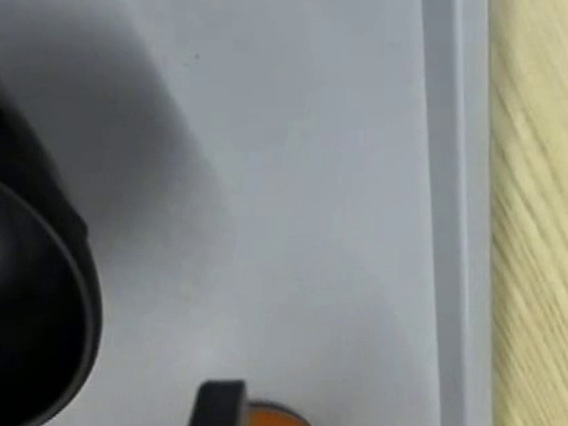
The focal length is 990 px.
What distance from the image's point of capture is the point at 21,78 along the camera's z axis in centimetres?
34.3

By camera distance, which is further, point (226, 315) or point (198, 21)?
point (226, 315)

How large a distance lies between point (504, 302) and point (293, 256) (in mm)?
84

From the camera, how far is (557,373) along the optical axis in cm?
39.6

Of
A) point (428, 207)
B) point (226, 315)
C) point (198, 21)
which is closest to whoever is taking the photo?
point (198, 21)

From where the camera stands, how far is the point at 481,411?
0.386 meters

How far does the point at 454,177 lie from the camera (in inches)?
13.41

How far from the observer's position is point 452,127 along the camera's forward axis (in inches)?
13.02

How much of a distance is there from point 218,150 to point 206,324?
0.249 feet

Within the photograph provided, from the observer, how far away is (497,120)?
0.343 m

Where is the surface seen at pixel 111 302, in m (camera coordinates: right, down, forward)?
(-0.067, 0.035, 0.387)

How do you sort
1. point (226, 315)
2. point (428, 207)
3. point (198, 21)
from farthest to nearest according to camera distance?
1. point (226, 315)
2. point (428, 207)
3. point (198, 21)

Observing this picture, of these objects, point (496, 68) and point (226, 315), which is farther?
point (226, 315)

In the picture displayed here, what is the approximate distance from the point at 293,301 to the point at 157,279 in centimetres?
5.3

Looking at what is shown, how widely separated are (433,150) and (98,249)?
13.0 cm

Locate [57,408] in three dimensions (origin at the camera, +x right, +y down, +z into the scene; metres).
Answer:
(-0.076, 0.066, 0.332)

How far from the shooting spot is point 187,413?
0.413 meters

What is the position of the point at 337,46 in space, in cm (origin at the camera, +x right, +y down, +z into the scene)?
(1.8, -5.4, 33.1)

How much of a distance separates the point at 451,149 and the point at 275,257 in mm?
80

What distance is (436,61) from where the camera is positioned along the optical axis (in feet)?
1.068

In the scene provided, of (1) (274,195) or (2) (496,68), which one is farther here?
(1) (274,195)

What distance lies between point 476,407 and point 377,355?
0.144 feet

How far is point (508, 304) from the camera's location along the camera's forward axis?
14.99 inches
